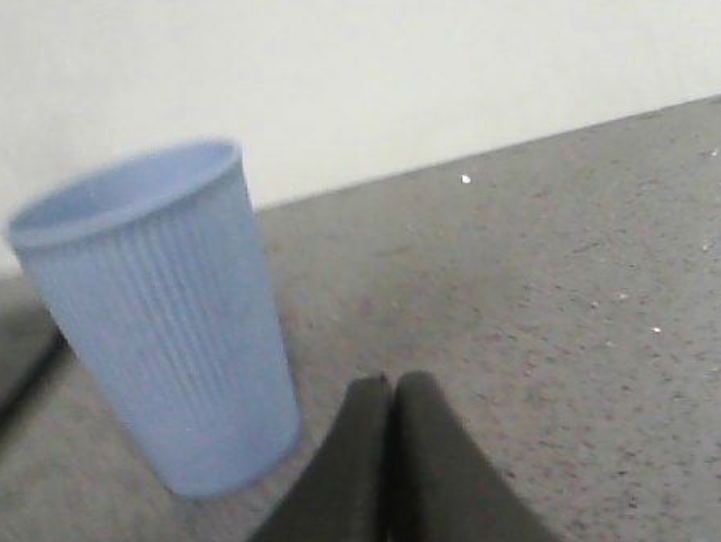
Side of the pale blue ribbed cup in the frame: left.
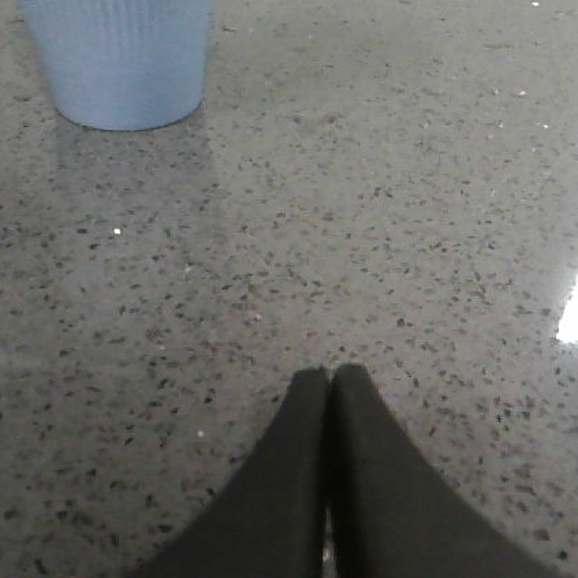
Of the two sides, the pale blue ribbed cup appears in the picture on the left.
